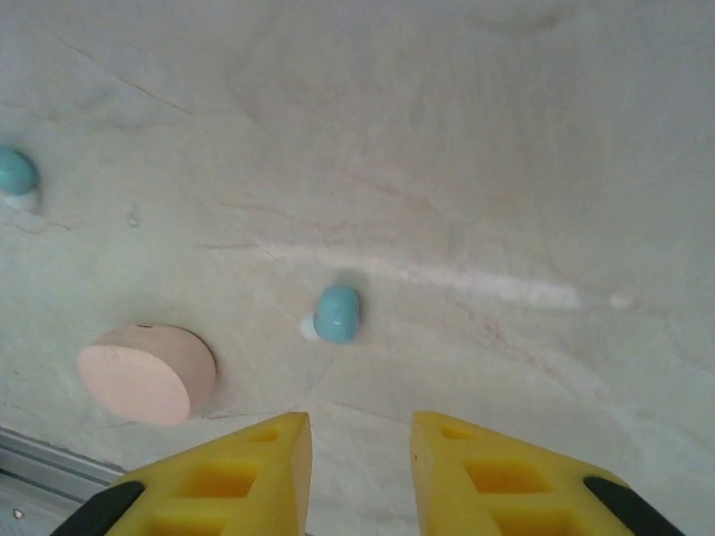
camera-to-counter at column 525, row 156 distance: 12 cm.
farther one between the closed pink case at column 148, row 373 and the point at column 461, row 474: The closed pink case at column 148, row 373.
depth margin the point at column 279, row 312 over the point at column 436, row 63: 5 cm.
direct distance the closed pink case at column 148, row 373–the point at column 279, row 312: 6 cm.
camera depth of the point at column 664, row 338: 13 cm.
